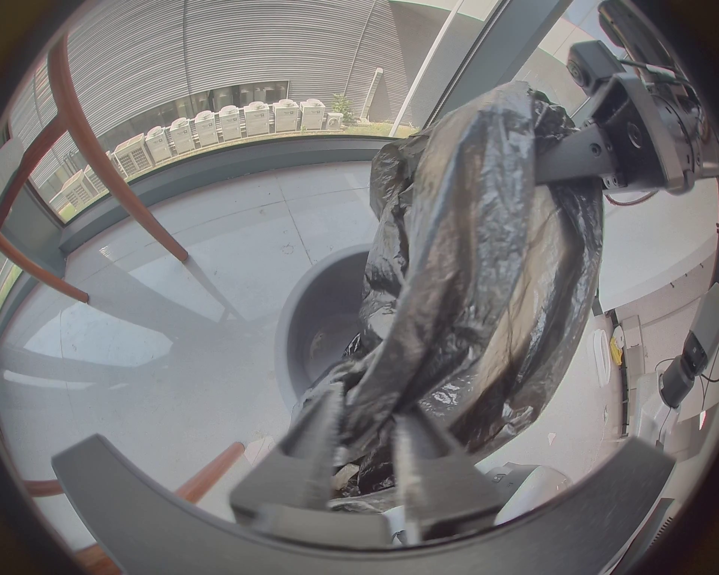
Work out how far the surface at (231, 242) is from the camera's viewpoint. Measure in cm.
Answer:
40.3
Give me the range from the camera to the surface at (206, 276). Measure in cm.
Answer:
36.0
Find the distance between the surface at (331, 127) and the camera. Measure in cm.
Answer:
54.7
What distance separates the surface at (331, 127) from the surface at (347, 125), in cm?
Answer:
6.1
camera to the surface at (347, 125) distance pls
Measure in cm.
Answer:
56.5
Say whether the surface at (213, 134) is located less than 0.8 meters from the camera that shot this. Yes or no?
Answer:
yes
